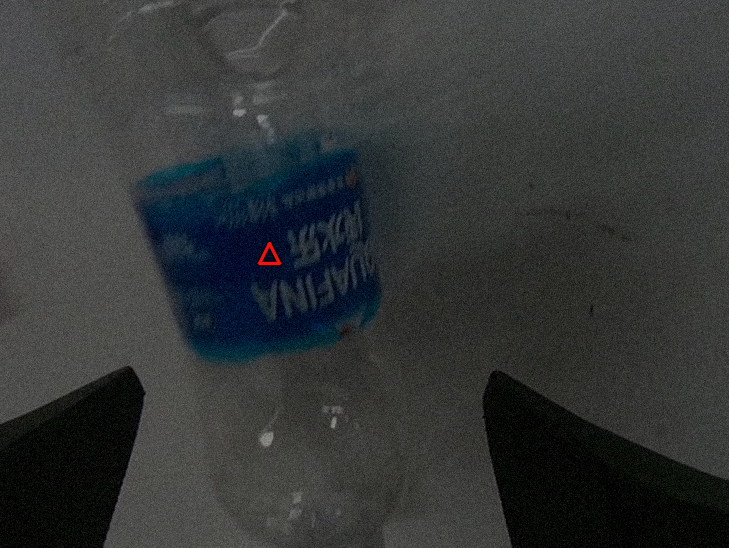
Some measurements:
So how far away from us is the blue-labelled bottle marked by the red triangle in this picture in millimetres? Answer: 126 mm.
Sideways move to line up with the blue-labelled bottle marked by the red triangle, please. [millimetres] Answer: Left by 8 mm.
